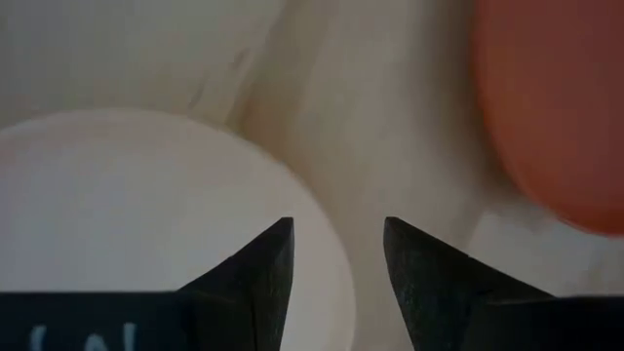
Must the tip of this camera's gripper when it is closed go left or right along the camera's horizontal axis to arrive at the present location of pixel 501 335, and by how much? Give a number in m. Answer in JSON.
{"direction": "right", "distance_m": 0.020}

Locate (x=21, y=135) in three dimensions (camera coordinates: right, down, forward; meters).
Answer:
(-0.112, -0.017, 0.120)

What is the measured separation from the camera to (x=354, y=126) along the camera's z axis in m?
0.151

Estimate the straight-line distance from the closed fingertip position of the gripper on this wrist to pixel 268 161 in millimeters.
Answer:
53

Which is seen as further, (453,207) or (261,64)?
(453,207)

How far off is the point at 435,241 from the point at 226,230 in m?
0.097

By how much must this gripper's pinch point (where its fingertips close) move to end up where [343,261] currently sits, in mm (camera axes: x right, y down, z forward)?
(5, 24, 52)

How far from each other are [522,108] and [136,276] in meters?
0.209

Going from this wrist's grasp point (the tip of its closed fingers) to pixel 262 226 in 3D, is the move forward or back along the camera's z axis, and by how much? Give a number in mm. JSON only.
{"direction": "forward", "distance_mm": 41}

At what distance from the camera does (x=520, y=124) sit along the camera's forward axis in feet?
0.540

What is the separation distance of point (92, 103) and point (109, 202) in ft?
0.137

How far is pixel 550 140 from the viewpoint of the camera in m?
0.170

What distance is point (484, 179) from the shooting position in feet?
0.564

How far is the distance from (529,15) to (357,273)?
0.511ft

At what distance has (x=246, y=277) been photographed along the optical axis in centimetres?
6.5

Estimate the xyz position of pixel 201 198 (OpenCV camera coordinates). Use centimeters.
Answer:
(-5.1, 0.9, 14.3)

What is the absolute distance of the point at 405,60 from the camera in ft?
0.492

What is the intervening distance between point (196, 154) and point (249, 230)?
1.67 inches

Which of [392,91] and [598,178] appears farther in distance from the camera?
[598,178]

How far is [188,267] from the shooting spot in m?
0.149

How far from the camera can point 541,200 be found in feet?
0.516

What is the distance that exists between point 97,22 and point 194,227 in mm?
91

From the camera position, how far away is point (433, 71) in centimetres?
15.4

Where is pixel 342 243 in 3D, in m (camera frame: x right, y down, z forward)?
(0.014, 0.033, 0.161)

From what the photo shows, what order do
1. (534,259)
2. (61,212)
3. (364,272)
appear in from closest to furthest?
(61,212), (364,272), (534,259)

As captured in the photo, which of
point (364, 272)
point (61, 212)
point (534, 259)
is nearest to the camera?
point (61, 212)

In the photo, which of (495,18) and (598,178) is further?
(598,178)
